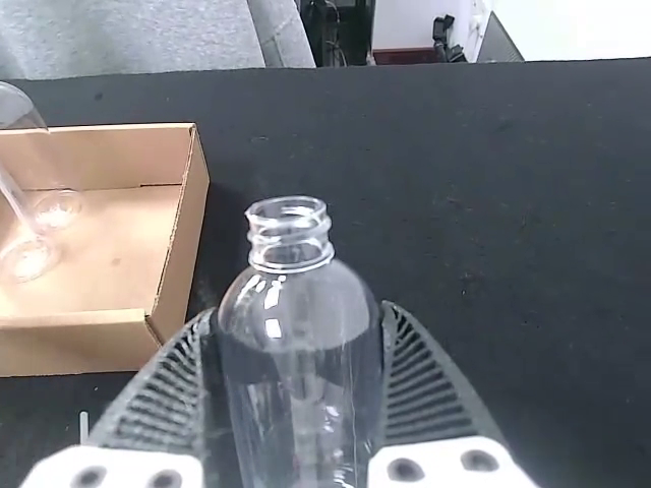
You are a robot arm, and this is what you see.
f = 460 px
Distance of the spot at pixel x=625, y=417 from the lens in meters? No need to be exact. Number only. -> 0.21
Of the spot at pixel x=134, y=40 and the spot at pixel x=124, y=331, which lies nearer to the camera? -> spot at pixel x=124, y=331
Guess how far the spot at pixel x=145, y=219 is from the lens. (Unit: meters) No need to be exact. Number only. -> 0.31
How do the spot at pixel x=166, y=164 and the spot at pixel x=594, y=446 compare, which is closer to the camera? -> spot at pixel x=594, y=446
